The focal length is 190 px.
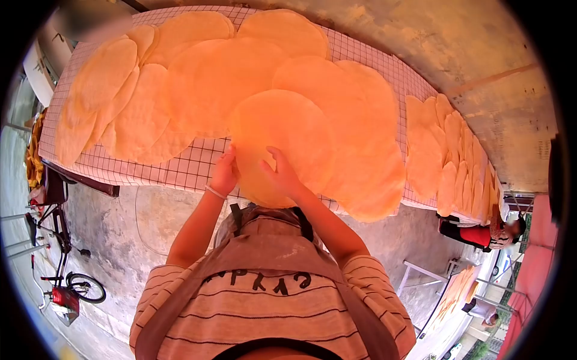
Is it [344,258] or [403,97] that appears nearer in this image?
[344,258]

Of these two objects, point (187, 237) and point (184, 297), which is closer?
point (184, 297)

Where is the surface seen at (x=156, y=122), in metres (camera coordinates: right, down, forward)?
(-0.410, -0.192, 0.482)

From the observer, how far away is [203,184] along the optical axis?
20.79 inches

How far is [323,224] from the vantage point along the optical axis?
0.391m

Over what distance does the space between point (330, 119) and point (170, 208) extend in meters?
1.232

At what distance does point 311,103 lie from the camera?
57.3 cm

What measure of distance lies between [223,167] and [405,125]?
803 millimetres

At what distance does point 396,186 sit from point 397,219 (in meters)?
1.249

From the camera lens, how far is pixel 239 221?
0.495 m

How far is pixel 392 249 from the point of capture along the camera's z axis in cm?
169.9

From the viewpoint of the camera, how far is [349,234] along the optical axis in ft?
1.271

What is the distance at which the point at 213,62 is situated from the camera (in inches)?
19.88

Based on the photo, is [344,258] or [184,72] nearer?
[344,258]

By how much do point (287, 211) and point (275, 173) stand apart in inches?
7.97

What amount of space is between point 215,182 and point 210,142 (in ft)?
0.582

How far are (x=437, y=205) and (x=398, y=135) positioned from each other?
0.569 metres

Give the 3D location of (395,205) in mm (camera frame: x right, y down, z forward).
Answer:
(485, 104, 679)

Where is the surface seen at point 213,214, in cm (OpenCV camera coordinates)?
(-15.7, 7.6, 40.1)

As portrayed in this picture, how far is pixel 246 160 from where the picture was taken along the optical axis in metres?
0.551

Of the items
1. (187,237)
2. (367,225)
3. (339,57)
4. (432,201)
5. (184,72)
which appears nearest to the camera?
(187,237)

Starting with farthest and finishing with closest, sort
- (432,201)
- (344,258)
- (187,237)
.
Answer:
(432,201)
(344,258)
(187,237)

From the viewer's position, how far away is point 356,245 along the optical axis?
381 mm
